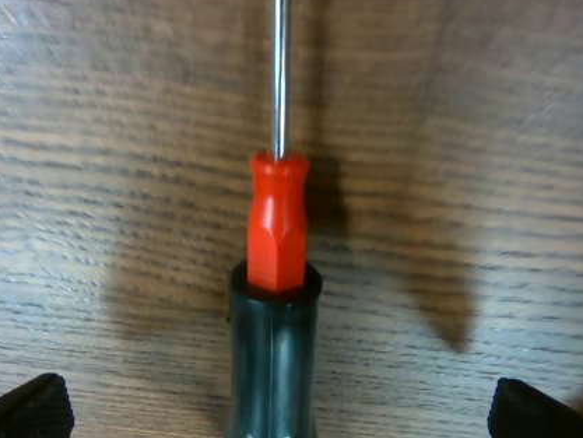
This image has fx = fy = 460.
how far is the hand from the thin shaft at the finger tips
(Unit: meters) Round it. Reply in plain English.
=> Straight-line range from the fingertips to the thin shaft: 0.06 m.
